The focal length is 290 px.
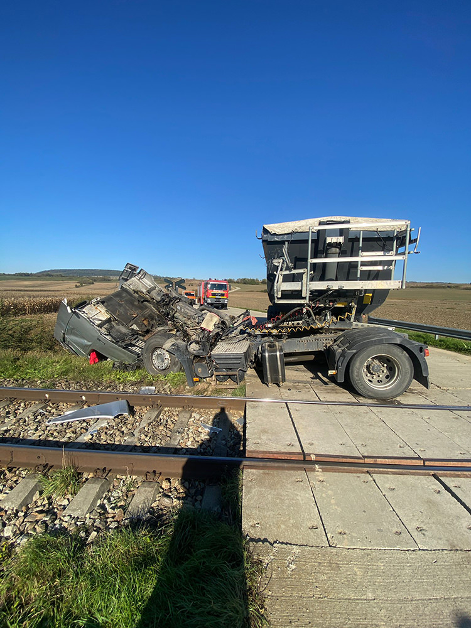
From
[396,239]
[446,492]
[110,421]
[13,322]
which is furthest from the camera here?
[13,322]

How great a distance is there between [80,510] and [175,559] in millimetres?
1195

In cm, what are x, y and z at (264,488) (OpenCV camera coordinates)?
(29, 176, 290)

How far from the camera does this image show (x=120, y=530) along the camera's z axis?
2.56 metres

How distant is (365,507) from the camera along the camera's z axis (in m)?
2.66

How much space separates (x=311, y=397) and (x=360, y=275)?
2.84 m

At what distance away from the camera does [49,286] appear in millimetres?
57375

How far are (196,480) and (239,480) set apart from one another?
56 cm

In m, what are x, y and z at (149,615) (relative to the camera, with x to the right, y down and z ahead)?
(-0.54, 1.91, 1.82)

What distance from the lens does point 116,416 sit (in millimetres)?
4816

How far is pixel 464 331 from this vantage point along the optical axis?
10617 millimetres

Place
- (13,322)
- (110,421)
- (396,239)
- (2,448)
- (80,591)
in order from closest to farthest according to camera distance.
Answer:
1. (80,591)
2. (2,448)
3. (110,421)
4. (396,239)
5. (13,322)

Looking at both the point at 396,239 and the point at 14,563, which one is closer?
the point at 14,563

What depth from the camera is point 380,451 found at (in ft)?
11.6

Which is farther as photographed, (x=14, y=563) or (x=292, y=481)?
(x=292, y=481)

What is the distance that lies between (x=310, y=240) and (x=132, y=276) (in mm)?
5179

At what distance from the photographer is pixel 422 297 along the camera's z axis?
196 feet

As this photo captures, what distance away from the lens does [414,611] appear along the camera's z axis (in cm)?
182

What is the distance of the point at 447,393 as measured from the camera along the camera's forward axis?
5754mm

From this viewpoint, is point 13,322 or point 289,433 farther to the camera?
point 13,322

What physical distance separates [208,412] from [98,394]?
6.92 ft

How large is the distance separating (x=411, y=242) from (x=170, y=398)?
5.57 metres

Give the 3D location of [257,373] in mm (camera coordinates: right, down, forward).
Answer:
(529, 1449, 7020)
